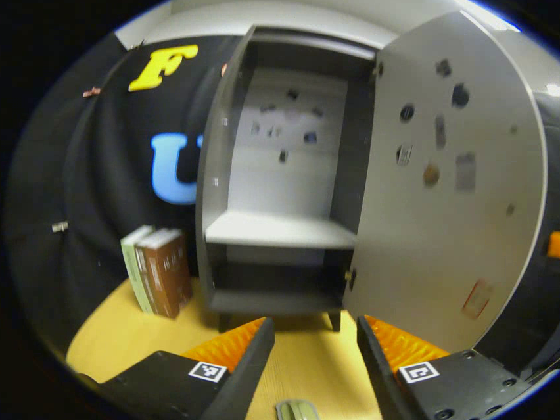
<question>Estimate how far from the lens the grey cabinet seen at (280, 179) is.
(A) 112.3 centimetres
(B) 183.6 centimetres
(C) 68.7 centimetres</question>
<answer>(C)</answer>
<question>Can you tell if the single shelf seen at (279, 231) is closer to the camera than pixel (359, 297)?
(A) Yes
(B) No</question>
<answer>(B)</answer>
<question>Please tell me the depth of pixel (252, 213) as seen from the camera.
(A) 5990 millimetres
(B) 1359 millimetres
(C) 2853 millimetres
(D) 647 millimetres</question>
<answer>(D)</answer>
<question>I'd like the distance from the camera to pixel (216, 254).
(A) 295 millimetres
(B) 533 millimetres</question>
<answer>(B)</answer>
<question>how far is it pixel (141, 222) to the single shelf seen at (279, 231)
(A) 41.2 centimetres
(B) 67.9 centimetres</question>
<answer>(B)</answer>
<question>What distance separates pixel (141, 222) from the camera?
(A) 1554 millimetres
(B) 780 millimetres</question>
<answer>(B)</answer>
